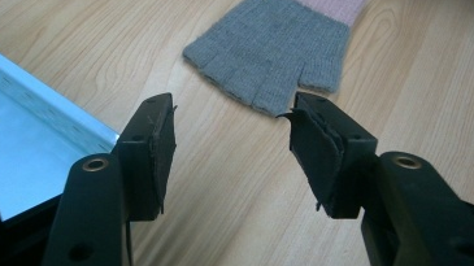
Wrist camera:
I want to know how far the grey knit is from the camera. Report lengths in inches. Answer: The distance between the lens and the grey knit is 8.9in.
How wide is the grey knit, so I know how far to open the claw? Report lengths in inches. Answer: Edge to edge, the grey knit spans 4.3in.
